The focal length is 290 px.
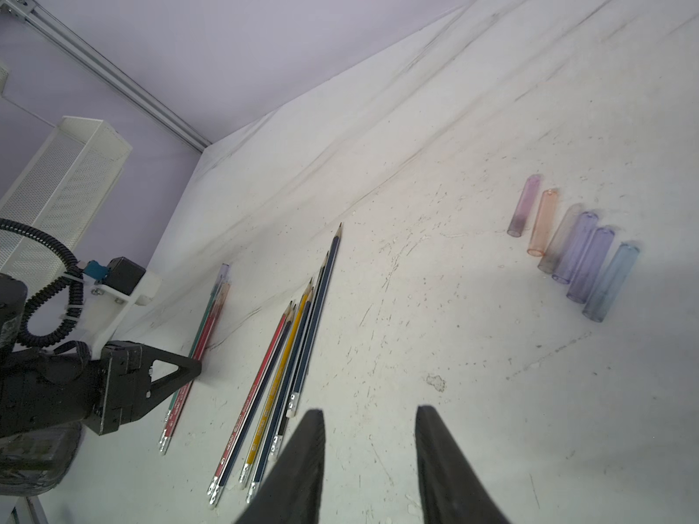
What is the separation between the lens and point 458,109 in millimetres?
299

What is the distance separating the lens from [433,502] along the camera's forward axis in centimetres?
7.4

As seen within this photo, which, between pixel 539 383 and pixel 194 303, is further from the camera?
pixel 194 303

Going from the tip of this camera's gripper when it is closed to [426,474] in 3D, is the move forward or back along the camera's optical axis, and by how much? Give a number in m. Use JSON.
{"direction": "back", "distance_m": 0.017}

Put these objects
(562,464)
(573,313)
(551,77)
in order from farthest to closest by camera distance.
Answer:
(551,77) → (573,313) → (562,464)

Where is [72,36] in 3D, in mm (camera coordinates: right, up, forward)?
(-558, 425, 618)

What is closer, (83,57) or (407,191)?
(407,191)

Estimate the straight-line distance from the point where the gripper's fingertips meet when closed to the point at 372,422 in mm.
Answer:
144

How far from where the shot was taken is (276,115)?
59.1 centimetres

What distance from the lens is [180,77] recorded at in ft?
2.123

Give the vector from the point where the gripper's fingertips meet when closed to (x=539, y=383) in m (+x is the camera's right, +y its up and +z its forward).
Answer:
(0.108, -0.019, 0.075)

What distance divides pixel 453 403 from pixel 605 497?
0.266ft

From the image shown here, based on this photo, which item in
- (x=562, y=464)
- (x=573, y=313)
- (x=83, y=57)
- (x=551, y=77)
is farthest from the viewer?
(x=83, y=57)

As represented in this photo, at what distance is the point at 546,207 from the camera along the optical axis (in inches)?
8.00

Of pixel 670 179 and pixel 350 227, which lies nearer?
pixel 670 179

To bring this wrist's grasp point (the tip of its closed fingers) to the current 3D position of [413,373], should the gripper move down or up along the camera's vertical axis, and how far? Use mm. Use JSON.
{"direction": "down", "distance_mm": 29}

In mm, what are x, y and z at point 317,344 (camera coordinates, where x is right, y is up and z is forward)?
(-30, -74, 289)

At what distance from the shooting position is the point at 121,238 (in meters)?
0.684

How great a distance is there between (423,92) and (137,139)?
69.7 cm

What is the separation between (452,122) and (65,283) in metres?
0.401

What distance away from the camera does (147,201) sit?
725 mm

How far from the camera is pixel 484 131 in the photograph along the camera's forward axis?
268 mm

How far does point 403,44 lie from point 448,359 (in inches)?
16.29

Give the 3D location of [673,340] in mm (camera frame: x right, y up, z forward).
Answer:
(169, -38, 143)

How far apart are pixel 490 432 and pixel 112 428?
1.025ft

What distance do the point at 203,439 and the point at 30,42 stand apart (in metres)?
0.770

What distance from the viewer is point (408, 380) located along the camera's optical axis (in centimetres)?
22.0
